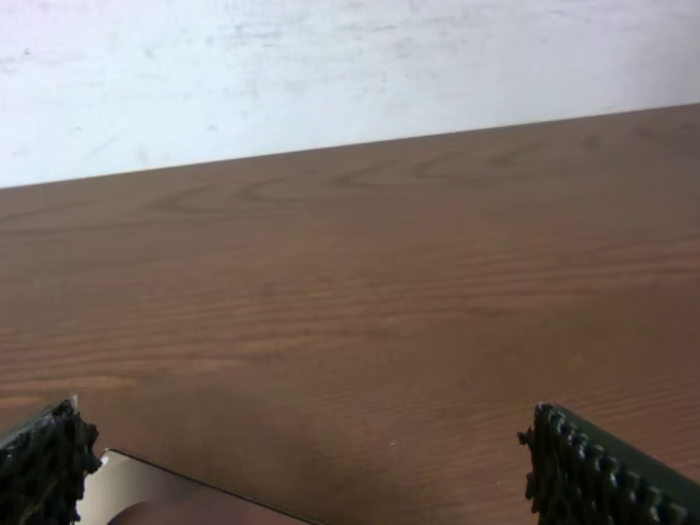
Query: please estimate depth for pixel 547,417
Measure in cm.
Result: About 9.0 cm
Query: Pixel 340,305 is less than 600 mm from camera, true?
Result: Yes
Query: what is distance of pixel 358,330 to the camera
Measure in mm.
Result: About 347 mm
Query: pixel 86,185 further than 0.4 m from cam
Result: Yes
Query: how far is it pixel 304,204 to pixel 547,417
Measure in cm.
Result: About 42.8 cm
